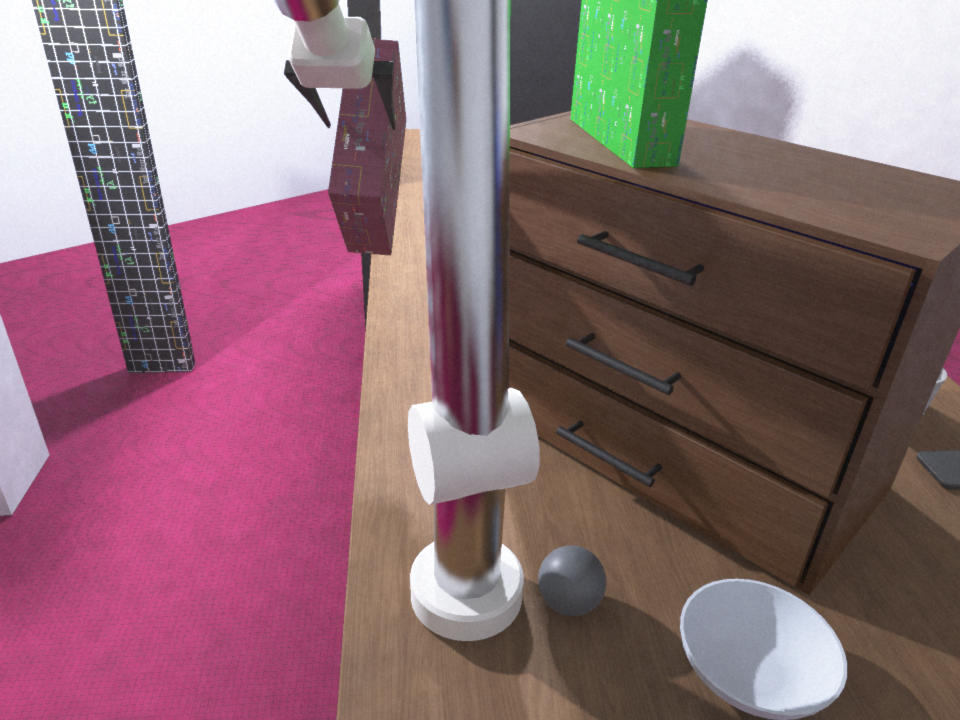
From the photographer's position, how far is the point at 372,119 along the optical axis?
2.842 ft

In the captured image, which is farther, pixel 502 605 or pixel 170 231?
pixel 170 231

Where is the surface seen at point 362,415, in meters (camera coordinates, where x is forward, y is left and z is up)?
(1.003, 0.159, -0.075)

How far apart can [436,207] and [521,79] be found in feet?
8.644

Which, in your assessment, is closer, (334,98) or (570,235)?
(570,235)

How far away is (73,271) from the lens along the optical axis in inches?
109.60

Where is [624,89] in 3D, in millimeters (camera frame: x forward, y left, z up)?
(746, -146, 273)

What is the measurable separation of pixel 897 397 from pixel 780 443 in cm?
10.9

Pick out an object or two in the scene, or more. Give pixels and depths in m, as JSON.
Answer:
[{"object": "ball", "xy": [572, 580], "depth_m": 0.695}, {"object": "box", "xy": [369, 161], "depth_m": 0.852}]

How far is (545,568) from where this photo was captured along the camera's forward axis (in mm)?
715

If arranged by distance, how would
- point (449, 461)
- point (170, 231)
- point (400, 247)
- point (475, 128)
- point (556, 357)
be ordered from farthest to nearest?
1. point (170, 231)
2. point (400, 247)
3. point (556, 357)
4. point (449, 461)
5. point (475, 128)

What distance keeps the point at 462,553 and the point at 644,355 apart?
288 millimetres

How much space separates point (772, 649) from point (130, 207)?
1856mm

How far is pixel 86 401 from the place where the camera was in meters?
2.082

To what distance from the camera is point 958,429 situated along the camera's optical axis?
1021 mm

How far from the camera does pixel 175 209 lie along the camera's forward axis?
319.3cm

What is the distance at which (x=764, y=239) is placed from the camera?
646 mm

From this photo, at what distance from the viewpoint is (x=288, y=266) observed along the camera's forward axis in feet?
9.460
